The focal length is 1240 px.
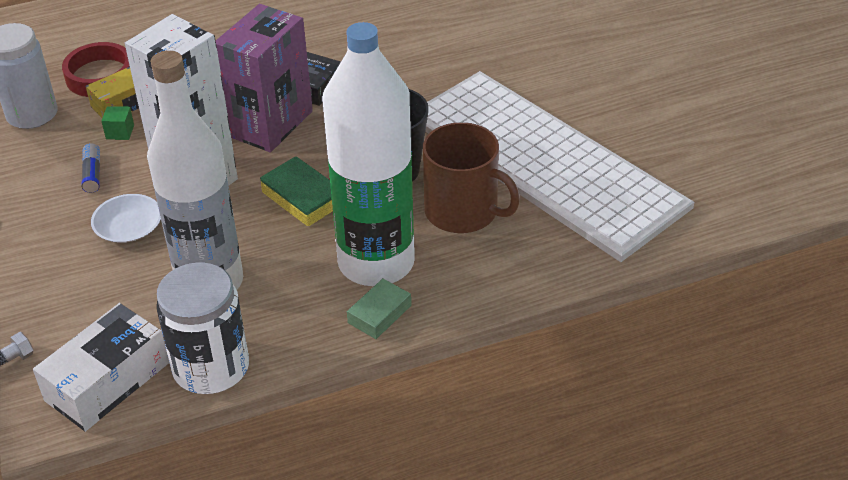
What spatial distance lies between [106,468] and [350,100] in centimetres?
124.8

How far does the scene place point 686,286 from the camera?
2527 millimetres

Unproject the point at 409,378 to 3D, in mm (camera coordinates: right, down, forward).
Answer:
(-28, 263, 2367)

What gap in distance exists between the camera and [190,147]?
1.238 metres

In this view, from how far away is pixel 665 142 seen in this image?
1560mm

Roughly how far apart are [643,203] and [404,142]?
335 millimetres

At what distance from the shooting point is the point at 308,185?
147.5 cm

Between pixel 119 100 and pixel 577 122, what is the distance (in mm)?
588

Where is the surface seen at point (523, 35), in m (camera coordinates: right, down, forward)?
(0.138, -0.284, 1.731)

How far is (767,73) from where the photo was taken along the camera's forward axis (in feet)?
5.441

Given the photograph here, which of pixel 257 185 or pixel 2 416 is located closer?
pixel 2 416

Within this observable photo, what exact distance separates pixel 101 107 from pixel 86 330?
415mm

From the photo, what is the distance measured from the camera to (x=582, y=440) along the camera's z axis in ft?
7.401

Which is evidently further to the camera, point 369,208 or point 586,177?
point 586,177

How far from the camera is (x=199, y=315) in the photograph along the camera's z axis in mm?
1200

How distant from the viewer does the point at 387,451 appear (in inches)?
88.42

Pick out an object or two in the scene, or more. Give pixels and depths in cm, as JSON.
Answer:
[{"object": "mug", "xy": [464, 189], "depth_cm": 140.1}]

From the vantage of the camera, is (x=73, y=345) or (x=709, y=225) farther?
(x=709, y=225)
